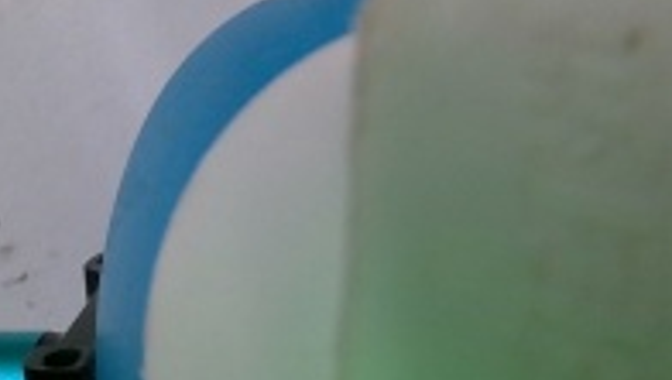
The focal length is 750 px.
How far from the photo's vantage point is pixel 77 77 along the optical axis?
0.255 m

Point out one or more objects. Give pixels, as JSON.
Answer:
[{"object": "matt white plastic cap", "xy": [533, 313]}]

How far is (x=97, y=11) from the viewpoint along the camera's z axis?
26.0 cm

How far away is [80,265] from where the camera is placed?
9.54 inches

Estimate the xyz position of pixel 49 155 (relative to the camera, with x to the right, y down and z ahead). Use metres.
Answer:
(-0.096, -0.011, 0.249)

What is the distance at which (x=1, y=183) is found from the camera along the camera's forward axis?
24.5cm

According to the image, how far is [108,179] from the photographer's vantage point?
24.9cm

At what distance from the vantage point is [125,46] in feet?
0.848

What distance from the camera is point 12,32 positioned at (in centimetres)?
25.5

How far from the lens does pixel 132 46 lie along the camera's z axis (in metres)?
0.259
